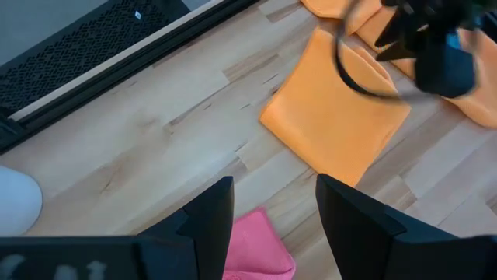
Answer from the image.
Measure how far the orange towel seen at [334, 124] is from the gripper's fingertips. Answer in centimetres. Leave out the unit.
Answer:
28.8
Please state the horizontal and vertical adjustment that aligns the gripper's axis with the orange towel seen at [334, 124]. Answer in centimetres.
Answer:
right 11.2, down 4.6
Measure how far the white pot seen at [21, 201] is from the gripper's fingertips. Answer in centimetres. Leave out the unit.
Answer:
35.7
